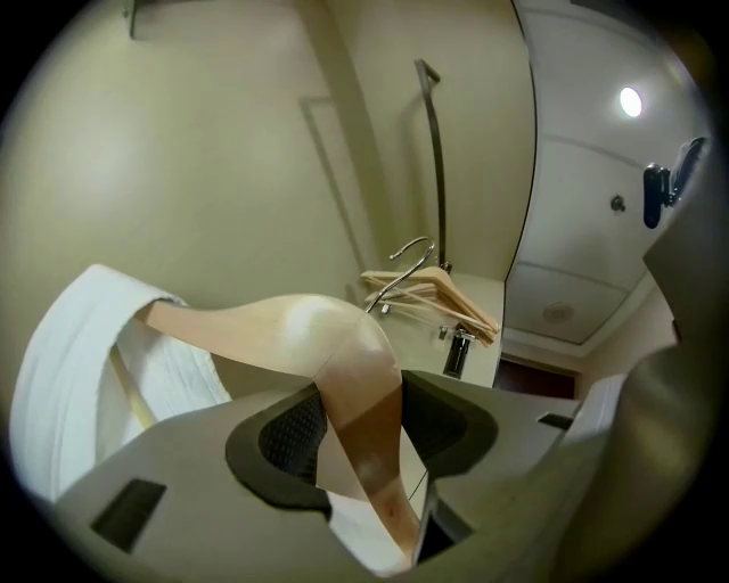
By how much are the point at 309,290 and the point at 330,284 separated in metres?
0.088

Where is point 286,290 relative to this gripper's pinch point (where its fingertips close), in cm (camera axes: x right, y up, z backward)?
(-20.0, 4.8, -30.9)

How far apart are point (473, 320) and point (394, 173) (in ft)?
2.043

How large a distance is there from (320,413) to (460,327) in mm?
510

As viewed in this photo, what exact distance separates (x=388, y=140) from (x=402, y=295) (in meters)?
0.590

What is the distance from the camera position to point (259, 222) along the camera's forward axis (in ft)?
1.053

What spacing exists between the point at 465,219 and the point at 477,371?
585 mm

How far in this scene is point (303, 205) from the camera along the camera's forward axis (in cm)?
39.9

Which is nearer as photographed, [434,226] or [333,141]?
[333,141]

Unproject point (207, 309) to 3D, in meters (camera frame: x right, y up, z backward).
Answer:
(-0.299, -0.040, -0.269)

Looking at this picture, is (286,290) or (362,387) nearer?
(362,387)

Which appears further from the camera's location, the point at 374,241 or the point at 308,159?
the point at 374,241

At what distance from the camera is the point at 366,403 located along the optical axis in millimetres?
79

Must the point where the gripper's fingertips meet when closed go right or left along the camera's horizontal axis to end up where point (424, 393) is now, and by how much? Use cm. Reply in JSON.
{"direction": "right", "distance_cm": 2.0}

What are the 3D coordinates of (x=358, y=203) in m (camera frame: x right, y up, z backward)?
(-0.013, 0.299, -0.564)

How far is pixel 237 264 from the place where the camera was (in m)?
0.305

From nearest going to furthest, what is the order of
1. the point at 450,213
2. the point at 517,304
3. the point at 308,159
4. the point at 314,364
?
the point at 314,364 → the point at 308,159 → the point at 450,213 → the point at 517,304

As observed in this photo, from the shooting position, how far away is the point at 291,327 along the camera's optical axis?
84 millimetres

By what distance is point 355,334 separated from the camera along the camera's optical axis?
0.083 m

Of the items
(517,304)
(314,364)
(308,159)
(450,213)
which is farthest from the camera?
(517,304)

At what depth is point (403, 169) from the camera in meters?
0.595

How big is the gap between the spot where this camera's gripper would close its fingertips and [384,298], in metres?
0.500

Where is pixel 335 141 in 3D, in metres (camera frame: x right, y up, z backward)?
(-0.077, 0.433, -0.413)

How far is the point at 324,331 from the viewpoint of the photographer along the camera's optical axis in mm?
84

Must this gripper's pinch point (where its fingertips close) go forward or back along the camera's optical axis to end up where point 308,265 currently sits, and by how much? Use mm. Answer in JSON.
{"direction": "forward", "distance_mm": 348}

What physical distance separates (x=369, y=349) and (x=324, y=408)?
0.042 m

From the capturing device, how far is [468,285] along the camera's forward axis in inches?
29.76
